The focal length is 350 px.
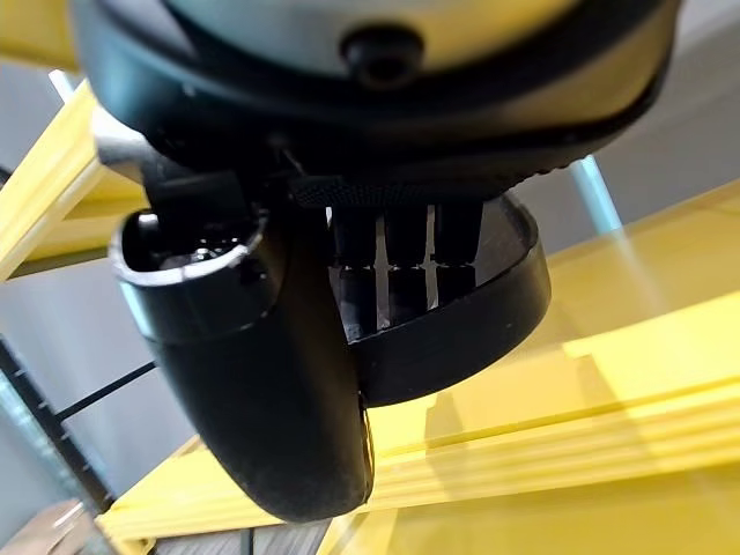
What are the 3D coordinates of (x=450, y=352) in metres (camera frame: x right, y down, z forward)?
(0.020, 0.016, 0.087)

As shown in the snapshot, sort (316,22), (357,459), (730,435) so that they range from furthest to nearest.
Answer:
(730,435) → (357,459) → (316,22)

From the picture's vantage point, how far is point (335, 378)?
0.074 metres

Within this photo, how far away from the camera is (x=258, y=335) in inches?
2.36

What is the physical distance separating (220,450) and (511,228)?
0.337 ft

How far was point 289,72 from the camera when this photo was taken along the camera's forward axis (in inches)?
1.81

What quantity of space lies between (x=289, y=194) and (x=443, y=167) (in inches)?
1.12

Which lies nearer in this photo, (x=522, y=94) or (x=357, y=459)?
(x=522, y=94)

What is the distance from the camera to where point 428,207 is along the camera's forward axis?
0.111 meters

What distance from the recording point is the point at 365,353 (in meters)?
0.082

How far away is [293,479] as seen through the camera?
78 millimetres

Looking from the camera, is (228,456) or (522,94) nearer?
(522,94)

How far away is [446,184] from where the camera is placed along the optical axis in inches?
2.65

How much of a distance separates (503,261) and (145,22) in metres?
0.100

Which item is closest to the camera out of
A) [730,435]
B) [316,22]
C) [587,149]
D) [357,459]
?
[316,22]

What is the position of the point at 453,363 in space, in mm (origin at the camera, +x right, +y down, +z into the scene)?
(22, 19, 89)

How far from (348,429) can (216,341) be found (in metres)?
0.038

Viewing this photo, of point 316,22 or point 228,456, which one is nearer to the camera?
point 316,22

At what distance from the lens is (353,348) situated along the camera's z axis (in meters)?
0.081

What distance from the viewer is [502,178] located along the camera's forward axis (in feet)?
0.217

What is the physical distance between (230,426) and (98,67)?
61mm

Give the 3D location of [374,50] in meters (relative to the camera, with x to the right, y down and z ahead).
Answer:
(0.001, -0.029, 0.043)

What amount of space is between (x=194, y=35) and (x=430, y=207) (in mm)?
81
